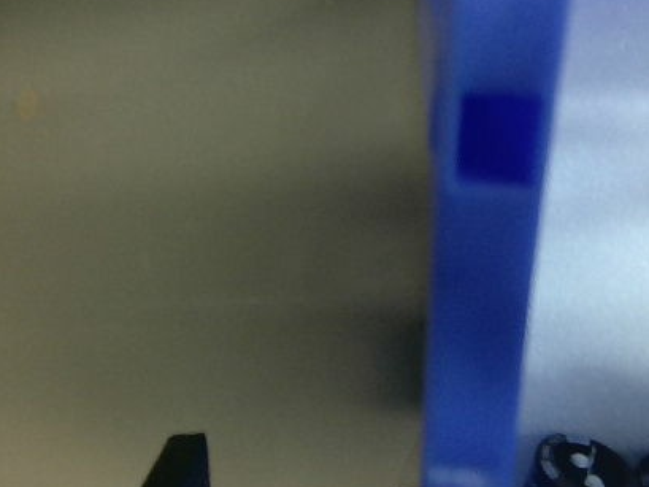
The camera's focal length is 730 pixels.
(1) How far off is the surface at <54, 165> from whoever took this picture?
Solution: 23.3 cm
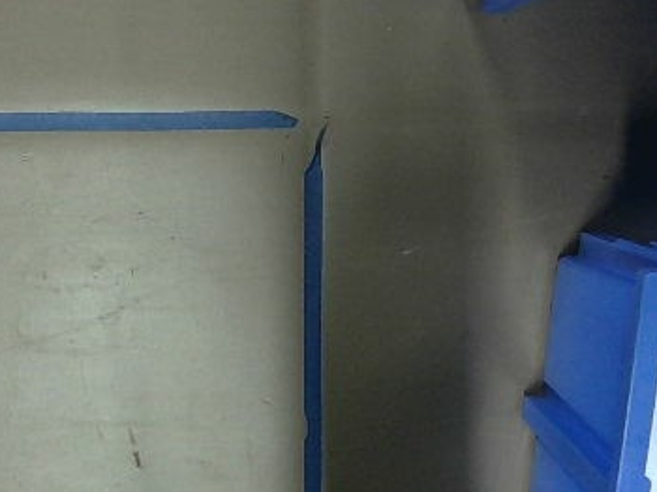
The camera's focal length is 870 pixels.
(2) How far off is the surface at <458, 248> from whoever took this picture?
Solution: 49.0 cm
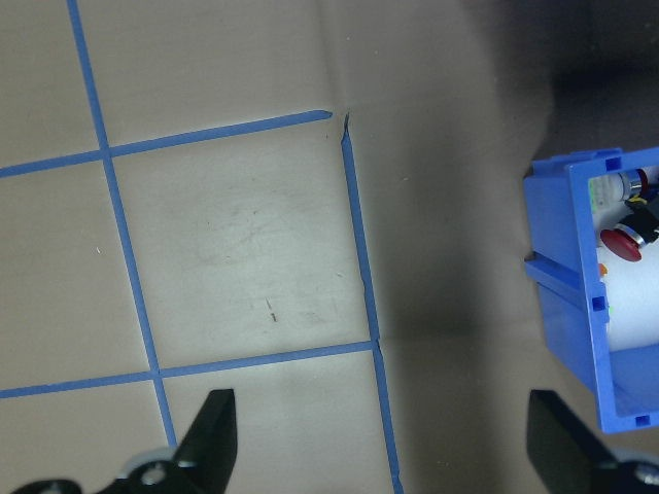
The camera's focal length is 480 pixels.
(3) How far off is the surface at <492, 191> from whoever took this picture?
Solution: 46.3 cm
